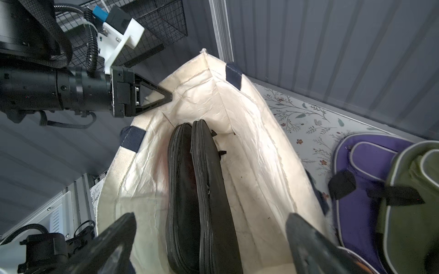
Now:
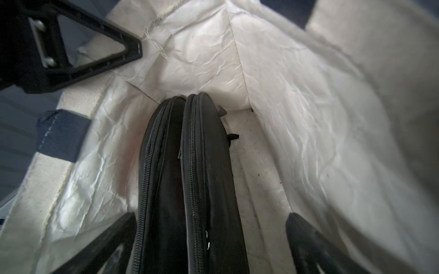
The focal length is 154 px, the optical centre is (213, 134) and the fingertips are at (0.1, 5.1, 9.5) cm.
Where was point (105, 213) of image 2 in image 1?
[145, 189]
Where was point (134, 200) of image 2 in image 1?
[159, 185]
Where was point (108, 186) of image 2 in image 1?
[149, 171]
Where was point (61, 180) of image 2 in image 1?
[129, 162]
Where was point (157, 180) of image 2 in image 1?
[178, 165]
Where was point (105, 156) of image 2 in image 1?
[150, 152]
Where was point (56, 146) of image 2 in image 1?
[129, 143]
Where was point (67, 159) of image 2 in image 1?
[134, 150]
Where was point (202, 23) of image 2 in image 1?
[201, 84]
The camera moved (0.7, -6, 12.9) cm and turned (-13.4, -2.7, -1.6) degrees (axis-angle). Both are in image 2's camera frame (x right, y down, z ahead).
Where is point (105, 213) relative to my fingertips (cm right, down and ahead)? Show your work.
In image 1: (145, 189)
Lens distortion: small
Corrected for the turn = (145, 189) rotated by (13.4, 2.7, 1.6) degrees = (156, 149)
Parallax in y = 149 - 213 = -64 px
Pixels from centre = 149 - 134 = 15 px
Depth = (focal length * move down - pixels from centre * move ahead) / parallax = (154 * (-6) - 15 * 12.9) / (-64) = (-924 - 193.5) / (-64) = -1117.5 / (-64) = 17.5 cm
Right of the camera ~ -12.3 cm
Down from the camera ~ 8.4 cm
From the fingertips = (right, down, depth) - fingertips = (-12.3, 8.4, 17.5) - (0.1, 5.1, 9.5) = (-12.4, 3.3, 8.0) cm
Between the fingers? no
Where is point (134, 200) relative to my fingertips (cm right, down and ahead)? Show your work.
In image 1: (159, 185)
Lens distortion: small
Corrected for the turn = (159, 185) rotated by (13.4, 2.7, 1.6) degrees = (168, 145)
Parallax in y = 145 - 200 = -55 px
Pixels from centre = 145 - 134 = 11 px
Depth = (focal length * move down - pixels from centre * move ahead) / parallax = (154 * (-6) - 11 * 12.9) / (-55) = (-924 - 141.9) / (-55) = -1065.9 / (-55) = 19.4 cm
Right of the camera ~ -10.0 cm
Down from the camera ~ 7.8 cm
From the fingertips = (right, down, depth) - fingertips = (-10.0, 7.8, 19.4) - (0.1, 5.1, 9.5) = (-10.1, 2.7, 9.9) cm
Between the fingers? no
